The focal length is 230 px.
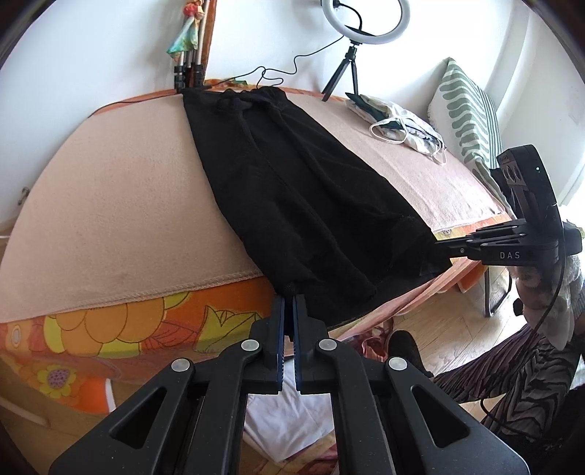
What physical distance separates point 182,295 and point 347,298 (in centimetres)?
11.8

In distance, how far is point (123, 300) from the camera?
12.8 cm

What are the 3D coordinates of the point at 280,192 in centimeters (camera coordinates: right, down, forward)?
(-0.6, -4.6, 20.3)

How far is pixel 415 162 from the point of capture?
39.7 centimetres

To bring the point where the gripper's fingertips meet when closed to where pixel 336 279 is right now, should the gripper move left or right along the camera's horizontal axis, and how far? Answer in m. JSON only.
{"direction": "right", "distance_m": 0.035}

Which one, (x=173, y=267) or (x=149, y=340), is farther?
(x=173, y=267)

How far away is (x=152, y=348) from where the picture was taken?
0.381ft

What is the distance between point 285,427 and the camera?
1.121 feet

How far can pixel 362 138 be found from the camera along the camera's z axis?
1.284 feet

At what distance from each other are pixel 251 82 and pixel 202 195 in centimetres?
53.9

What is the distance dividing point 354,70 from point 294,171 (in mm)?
526

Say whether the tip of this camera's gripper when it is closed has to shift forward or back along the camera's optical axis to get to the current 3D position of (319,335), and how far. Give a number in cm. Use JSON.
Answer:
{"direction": "back", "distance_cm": 4.8}

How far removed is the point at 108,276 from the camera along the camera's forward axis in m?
0.14

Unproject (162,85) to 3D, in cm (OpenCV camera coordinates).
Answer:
(-35.3, -43.8, 44.2)

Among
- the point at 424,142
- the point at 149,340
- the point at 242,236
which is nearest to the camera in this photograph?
the point at 149,340

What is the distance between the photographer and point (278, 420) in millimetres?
349

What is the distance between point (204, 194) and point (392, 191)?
21.2 cm

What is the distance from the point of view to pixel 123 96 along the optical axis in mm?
403

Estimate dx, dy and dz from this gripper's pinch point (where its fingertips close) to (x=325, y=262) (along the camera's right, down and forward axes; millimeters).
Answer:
(29, -19, 35)

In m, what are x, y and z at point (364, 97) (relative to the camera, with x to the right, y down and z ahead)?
(0.211, -0.398, 0.501)

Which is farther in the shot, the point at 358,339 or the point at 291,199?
the point at 358,339

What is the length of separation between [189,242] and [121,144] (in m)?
0.24

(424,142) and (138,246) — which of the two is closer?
(138,246)

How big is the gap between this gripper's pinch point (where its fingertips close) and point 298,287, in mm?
19

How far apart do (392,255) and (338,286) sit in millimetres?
62

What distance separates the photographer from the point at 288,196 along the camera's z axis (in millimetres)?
199

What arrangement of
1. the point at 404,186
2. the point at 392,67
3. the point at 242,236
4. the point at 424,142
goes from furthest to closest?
the point at 392,67 > the point at 424,142 > the point at 404,186 > the point at 242,236
